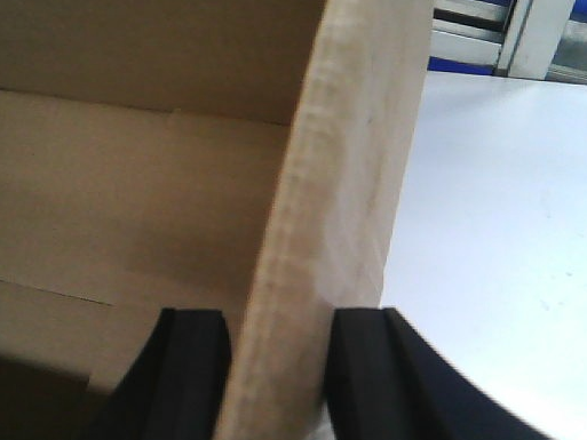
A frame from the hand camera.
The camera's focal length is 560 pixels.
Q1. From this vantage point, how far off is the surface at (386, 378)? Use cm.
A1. 8.7 centimetres

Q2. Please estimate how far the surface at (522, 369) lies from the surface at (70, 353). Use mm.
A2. 384 millimetres

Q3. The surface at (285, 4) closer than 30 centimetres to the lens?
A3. yes

